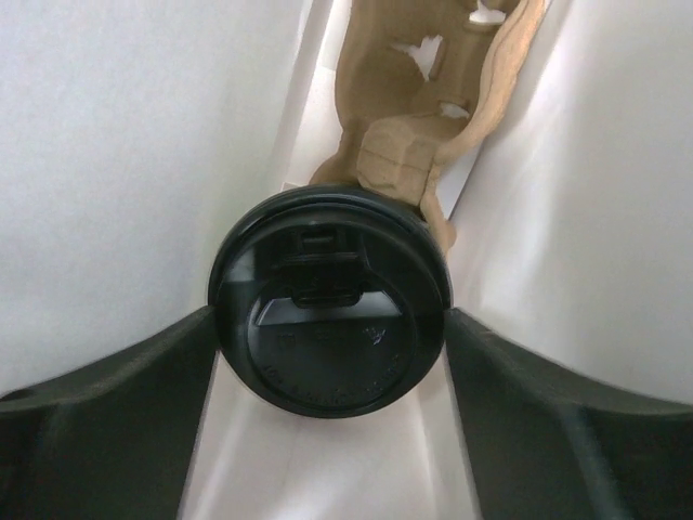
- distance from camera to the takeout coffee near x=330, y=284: 0.14 m
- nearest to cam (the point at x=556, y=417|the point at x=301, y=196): the point at x=556, y=417
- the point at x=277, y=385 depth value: 0.15 m
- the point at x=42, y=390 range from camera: 0.08 m
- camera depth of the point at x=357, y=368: 0.14 m
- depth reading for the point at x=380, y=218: 0.14 m
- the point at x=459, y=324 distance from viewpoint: 0.13 m
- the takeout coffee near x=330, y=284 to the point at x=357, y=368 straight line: 0.03 m
